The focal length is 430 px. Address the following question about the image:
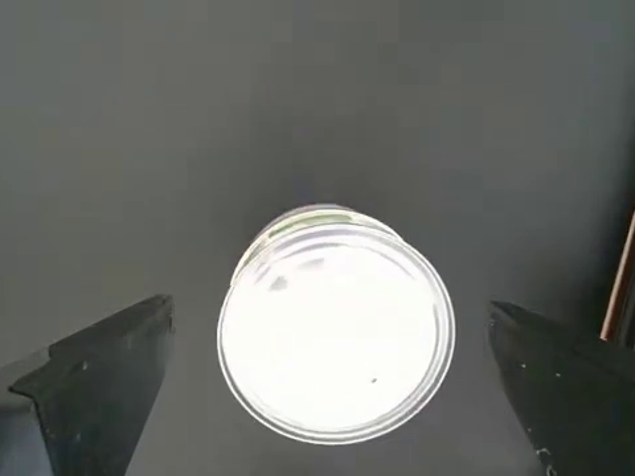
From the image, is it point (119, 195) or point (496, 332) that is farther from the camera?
point (119, 195)

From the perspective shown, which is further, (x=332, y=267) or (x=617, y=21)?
(x=617, y=21)

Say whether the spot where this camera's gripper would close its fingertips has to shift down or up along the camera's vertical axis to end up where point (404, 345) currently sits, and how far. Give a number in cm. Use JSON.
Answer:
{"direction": "down", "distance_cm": 2.0}

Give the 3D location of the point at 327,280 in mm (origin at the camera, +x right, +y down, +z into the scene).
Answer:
(3, 15, 149)

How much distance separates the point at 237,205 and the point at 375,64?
0.315ft

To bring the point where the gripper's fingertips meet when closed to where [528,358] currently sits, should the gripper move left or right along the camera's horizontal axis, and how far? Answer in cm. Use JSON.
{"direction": "right", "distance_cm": 4.1}

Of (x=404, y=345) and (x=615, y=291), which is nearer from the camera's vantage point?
(x=404, y=345)

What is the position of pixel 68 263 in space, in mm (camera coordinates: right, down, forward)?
(-130, 13, 215)

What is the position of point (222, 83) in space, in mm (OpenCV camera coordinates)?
(-46, -74, 204)

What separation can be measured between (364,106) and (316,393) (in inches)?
5.31

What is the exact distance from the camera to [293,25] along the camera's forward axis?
201 mm

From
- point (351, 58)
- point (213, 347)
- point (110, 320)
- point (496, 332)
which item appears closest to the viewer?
point (110, 320)

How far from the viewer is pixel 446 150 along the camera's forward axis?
0.221 metres

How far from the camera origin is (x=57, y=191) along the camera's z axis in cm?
20.7

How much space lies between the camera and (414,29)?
0.206m

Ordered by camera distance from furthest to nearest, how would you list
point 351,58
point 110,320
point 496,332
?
1. point 351,58
2. point 496,332
3. point 110,320

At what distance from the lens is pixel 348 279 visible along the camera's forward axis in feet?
0.489

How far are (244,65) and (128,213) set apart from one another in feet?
0.306

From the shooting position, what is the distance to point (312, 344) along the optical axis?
15.4 centimetres

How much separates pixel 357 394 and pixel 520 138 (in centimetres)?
15.2

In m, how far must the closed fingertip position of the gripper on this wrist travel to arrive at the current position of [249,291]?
0.048

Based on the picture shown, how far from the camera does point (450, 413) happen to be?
25.4 centimetres

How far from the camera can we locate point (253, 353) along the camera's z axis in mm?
154

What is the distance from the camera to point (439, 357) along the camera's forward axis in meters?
0.160

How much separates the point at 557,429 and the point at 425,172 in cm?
15.5

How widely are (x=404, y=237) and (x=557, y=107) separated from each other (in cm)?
9.8

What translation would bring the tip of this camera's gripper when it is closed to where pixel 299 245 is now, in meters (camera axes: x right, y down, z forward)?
(-0.010, -0.017, 0.039)
